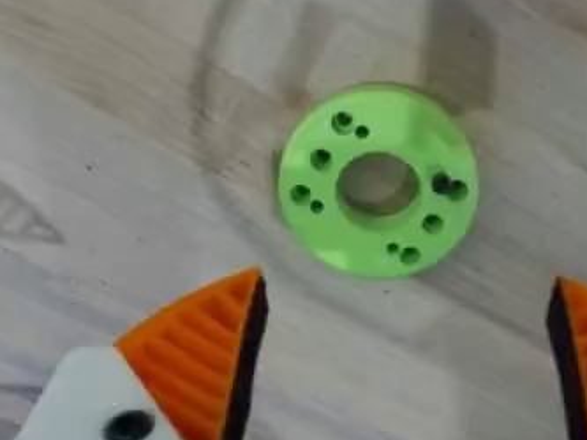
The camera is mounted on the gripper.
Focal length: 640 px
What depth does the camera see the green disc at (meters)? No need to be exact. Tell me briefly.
The depth is 0.29 meters.
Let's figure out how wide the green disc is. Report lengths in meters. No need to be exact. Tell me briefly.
It measures about 0.09 meters.
